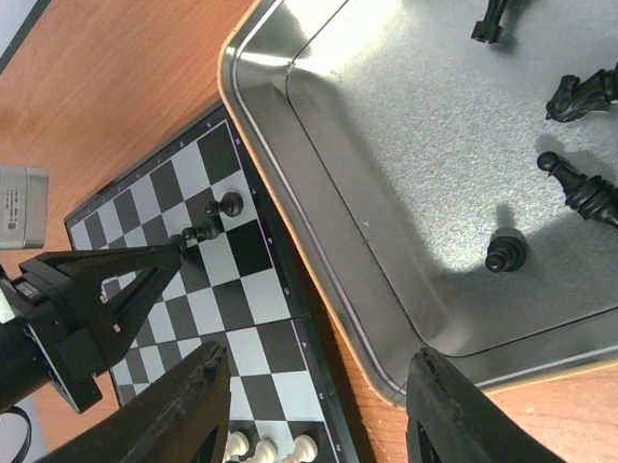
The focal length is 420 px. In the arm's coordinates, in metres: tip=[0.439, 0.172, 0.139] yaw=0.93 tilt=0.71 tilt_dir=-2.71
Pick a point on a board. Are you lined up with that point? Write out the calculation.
Board: pixel (234, 295)
Spot straight below the gripper: (485, 253)
Gap right in the image ≈ -0.155 m
Gap up in the image ≈ -0.048 m
Image right, in the arm's axes = (cos(yaw), sin(yaw)) = (cos(0.93), sin(0.93)) = (0.598, 0.802)
Image up, in the arm's axes = (-sin(yaw), cos(yaw)) = (-0.802, 0.598)
Move = gap right * image right + gap up * image up = -0.155 * (0.598, 0.802) + (-0.048) * (-0.802, 0.598) = (-0.054, -0.153) m
Goal = tip + move = (0.439, 0.172) + (-0.054, -0.153) = (0.385, 0.019) m
Distance to move = sqrt((-0.054)^2 + (-0.153)^2) = 0.162 m
Lined up (within 0.02 m)? 0.162 >= 0.02, so no
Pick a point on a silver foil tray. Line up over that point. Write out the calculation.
Silver foil tray: pixel (398, 133)
Spot straight below the gripper: (485, 253)
Gap right in the image ≈ -0.046 m
Gap up in the image ≈ 0.054 m
Image right, in the arm's axes = (cos(yaw), sin(yaw)) = (cos(0.93), sin(0.93)) = (0.598, 0.802)
Image up, in the arm's axes = (-sin(yaw), cos(yaw)) = (-0.802, 0.598)
Move = gap right * image right + gap up * image up = -0.046 * (0.598, 0.802) + 0.054 * (-0.802, 0.598) = (-0.071, -0.005) m
Goal = tip + move = (0.439, 0.172) + (-0.071, -0.005) = (0.368, 0.167) m
Distance to move = sqrt((-0.071)^2 + (-0.005)^2) = 0.071 m
Lined up to begin with (within 0.02 m)? 0.071 >= 0.02, so no
